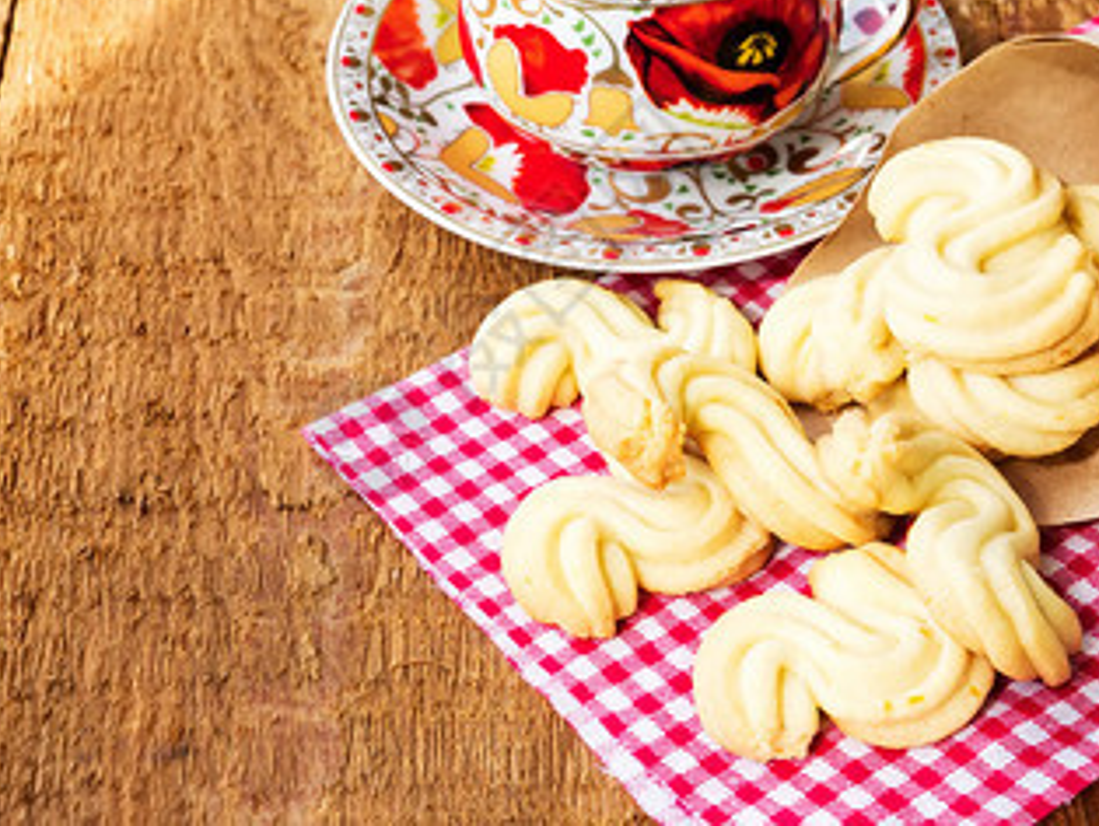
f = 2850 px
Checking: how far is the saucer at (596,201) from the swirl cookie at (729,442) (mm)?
Approximately 102 mm.
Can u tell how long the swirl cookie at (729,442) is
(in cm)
It's about 6.7 cm long.
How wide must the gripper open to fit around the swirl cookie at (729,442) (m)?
Looks like 0.029 m.
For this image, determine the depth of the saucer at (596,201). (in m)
That's 0.668 m.
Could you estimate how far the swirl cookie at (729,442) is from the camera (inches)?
Close to 23.0 in.
